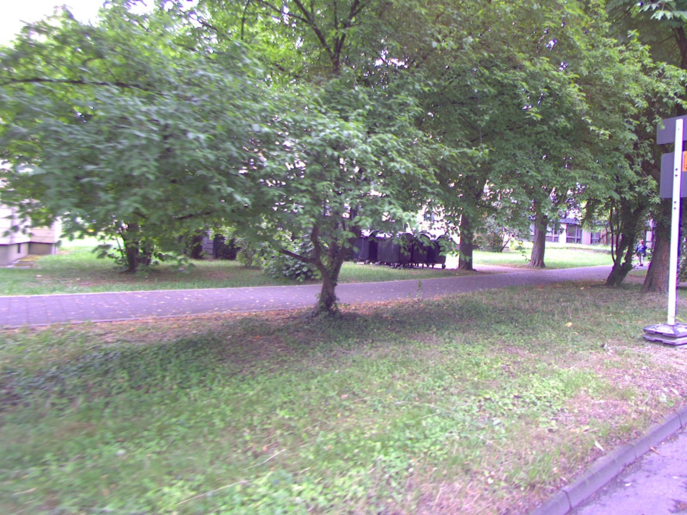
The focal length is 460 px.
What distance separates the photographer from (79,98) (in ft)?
11.1

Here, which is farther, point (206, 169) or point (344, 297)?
point (344, 297)

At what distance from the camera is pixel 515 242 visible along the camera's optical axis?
4148 cm

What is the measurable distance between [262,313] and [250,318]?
612 mm

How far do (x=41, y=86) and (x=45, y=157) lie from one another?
0.64m

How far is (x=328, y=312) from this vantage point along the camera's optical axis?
7.15 m

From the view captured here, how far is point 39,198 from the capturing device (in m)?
3.48

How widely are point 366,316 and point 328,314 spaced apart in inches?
23.2

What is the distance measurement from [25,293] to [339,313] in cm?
546

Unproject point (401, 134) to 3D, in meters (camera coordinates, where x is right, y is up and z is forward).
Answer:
(0.56, 1.15, 4.41)

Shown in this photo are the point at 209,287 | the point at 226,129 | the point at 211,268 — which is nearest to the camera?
the point at 226,129

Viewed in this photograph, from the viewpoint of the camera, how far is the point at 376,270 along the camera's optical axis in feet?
50.1

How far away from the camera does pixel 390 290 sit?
10.4 meters

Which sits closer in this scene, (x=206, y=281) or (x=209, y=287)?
(x=209, y=287)

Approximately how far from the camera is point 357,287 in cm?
1067

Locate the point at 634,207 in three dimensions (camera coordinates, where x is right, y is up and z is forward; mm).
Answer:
(8418, 1398, 13005)

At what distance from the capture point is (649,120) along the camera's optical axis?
5684 millimetres

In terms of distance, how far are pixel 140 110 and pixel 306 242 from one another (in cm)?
1039

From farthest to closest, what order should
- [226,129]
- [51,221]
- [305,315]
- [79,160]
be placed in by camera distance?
[305,315], [51,221], [226,129], [79,160]

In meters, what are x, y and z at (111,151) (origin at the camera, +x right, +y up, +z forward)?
(-1.35, 0.60, 2.74)

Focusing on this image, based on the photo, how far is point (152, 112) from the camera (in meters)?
2.72

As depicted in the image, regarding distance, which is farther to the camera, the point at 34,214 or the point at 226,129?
the point at 34,214

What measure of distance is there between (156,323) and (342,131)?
163 inches
